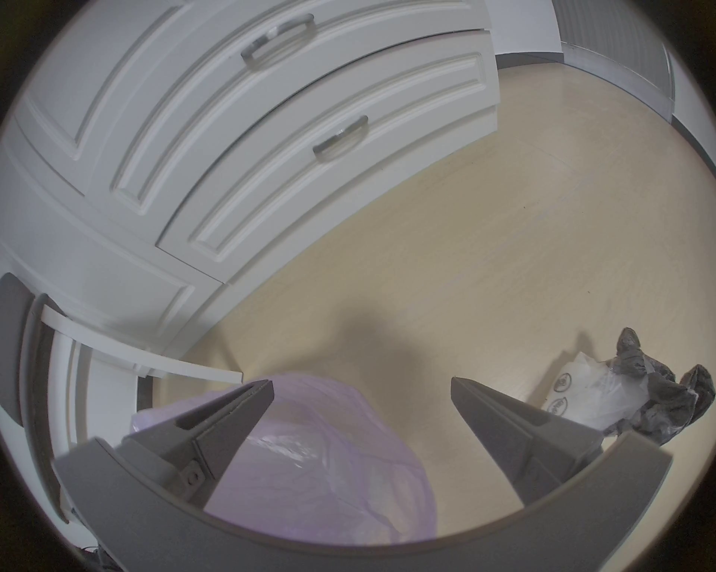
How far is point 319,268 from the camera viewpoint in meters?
0.405

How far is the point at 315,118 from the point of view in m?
0.240

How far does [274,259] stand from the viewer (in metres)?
0.433

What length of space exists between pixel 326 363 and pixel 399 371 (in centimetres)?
12.4

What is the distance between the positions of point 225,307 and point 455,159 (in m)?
0.704

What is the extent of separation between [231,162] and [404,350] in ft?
1.294

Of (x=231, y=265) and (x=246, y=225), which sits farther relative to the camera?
(x=231, y=265)

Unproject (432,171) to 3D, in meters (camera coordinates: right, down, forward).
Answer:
(0.166, -0.260, 0.381)

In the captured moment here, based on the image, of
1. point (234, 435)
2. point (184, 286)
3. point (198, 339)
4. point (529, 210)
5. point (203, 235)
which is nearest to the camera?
point (234, 435)

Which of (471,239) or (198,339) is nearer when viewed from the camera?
(471,239)

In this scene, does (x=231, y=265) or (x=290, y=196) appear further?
(x=231, y=265)

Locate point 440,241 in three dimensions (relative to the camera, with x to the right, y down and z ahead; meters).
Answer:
(0.138, -0.075, 0.307)

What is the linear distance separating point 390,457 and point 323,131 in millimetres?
494

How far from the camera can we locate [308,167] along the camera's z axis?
30.2 cm

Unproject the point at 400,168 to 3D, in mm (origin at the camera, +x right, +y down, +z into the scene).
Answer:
(90, -255, 374)

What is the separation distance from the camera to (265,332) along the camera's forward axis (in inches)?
15.75

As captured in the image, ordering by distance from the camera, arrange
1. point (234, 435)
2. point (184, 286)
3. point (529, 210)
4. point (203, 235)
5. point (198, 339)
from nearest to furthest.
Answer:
point (234, 435)
point (529, 210)
point (203, 235)
point (184, 286)
point (198, 339)

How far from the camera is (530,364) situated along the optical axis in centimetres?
18.1

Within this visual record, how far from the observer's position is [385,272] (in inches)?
12.99

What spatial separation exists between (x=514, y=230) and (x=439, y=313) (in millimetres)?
188

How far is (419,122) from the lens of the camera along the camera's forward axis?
0.293 meters

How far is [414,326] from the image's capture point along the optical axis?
27.2 cm

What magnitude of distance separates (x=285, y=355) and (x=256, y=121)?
402 millimetres
